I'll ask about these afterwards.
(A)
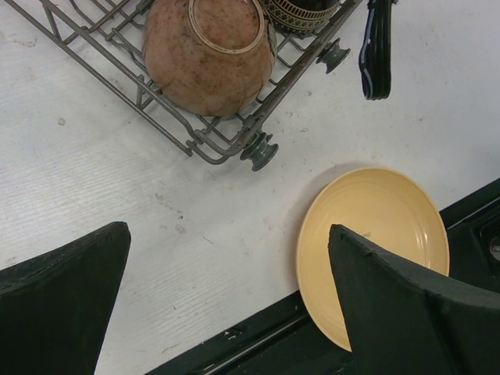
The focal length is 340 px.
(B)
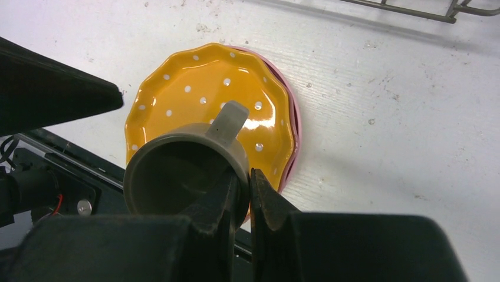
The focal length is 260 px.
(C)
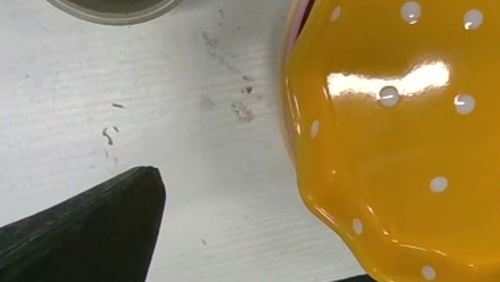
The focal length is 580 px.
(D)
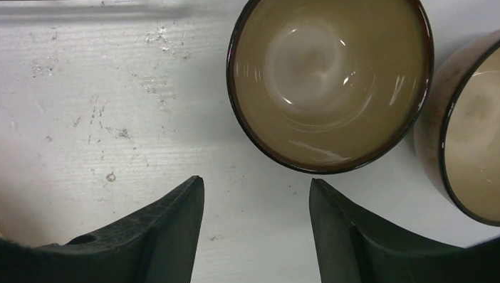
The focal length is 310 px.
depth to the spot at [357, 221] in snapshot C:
24.3cm
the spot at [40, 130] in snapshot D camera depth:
20.7cm
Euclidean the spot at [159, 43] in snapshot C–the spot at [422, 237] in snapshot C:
14.7cm
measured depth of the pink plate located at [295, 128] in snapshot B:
25.2cm
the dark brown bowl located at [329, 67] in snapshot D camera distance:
20.8cm
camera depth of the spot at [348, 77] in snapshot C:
22.6cm
